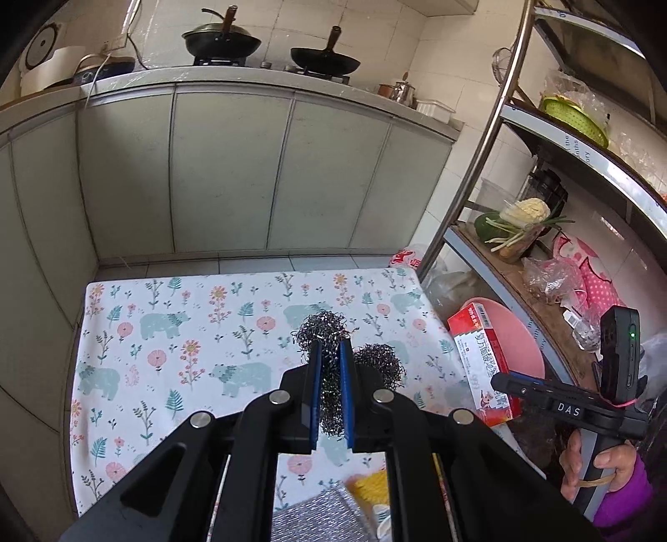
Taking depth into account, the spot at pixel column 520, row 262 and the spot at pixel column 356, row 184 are 70.3 cm apart.
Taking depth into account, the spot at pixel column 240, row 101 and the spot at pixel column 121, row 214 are 59.5 cm apart.
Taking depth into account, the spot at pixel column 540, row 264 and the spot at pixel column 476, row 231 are 20.2 cm apart.
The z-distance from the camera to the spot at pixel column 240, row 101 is 62.7 cm.
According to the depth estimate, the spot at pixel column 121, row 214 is 69.4 cm from the camera.
